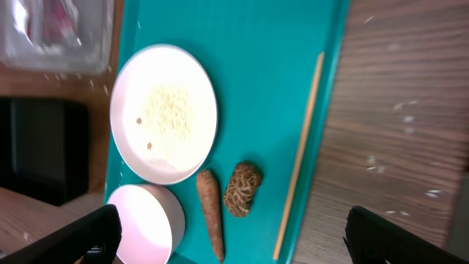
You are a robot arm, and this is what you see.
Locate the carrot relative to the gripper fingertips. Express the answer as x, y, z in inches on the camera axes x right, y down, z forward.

(-1.2, 1.2, 7.7)

